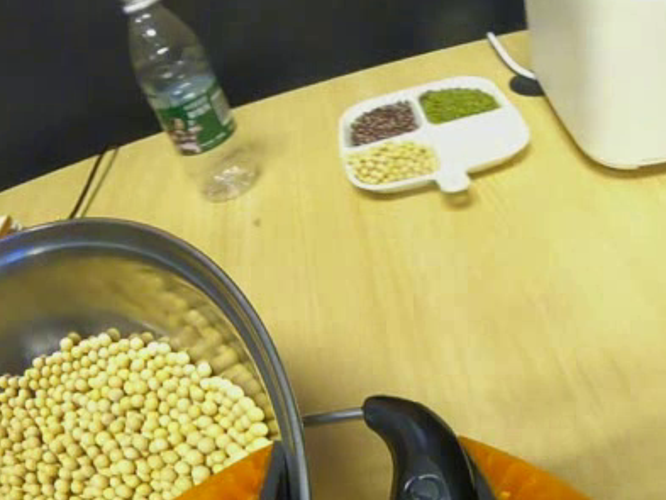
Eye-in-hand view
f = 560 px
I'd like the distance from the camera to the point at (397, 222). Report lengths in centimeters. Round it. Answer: 40 centimeters
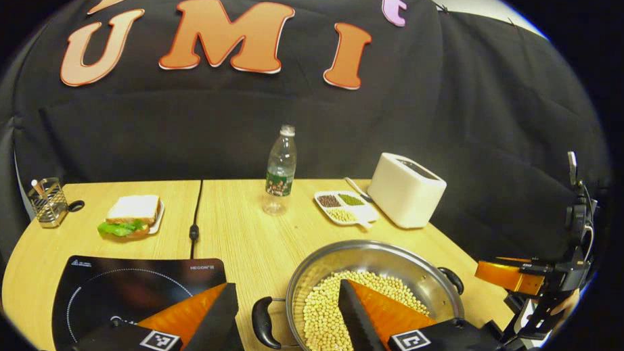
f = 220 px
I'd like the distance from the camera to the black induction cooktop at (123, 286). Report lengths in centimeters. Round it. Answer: 17 centimeters
